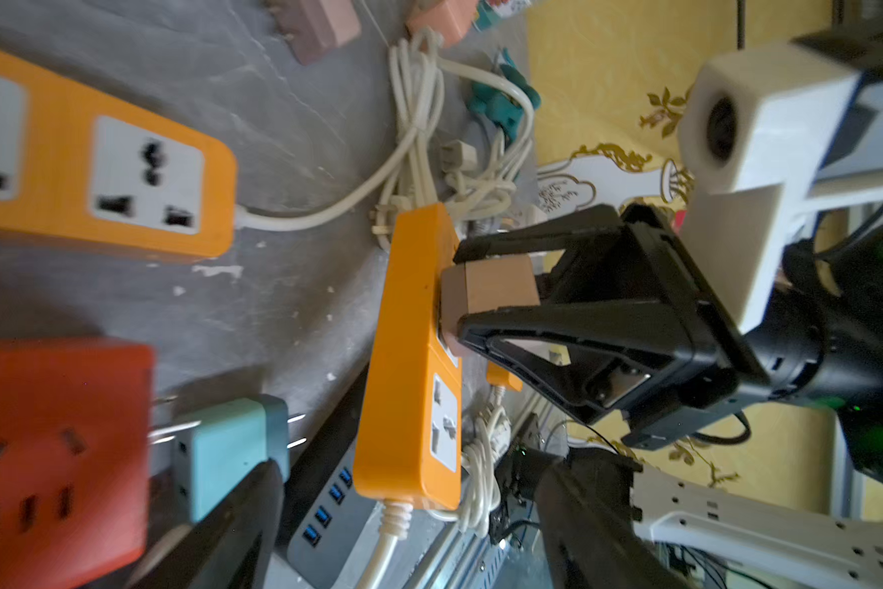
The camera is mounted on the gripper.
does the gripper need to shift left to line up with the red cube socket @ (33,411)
Yes

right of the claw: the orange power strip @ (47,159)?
No

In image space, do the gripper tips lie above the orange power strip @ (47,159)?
No

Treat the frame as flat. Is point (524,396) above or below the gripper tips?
Above

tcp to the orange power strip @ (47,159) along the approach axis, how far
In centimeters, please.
~4.9 centimeters

